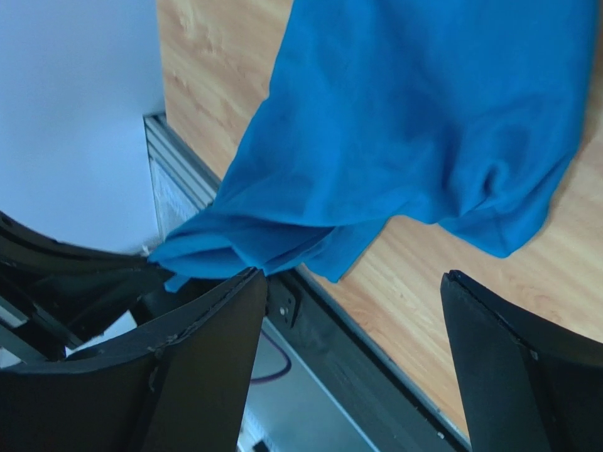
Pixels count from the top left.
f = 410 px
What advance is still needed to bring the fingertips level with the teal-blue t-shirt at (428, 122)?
5.0 in
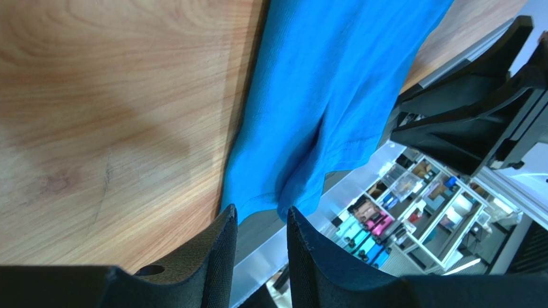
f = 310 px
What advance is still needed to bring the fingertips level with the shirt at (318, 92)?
2.1 in
